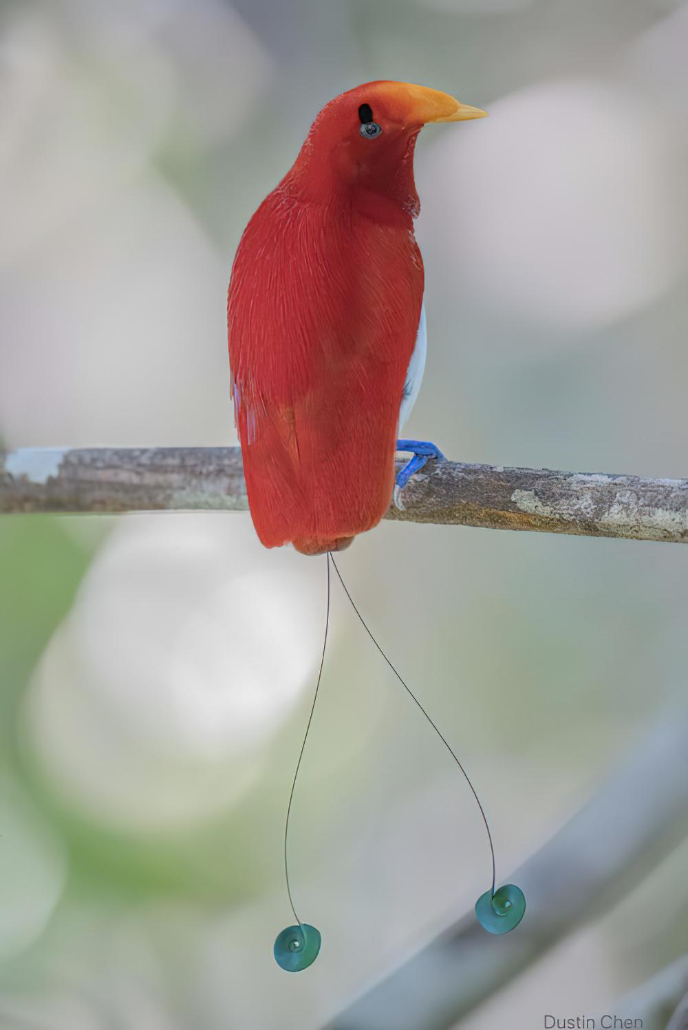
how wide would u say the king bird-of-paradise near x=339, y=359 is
5.9 cm
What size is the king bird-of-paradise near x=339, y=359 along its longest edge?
26.5 cm
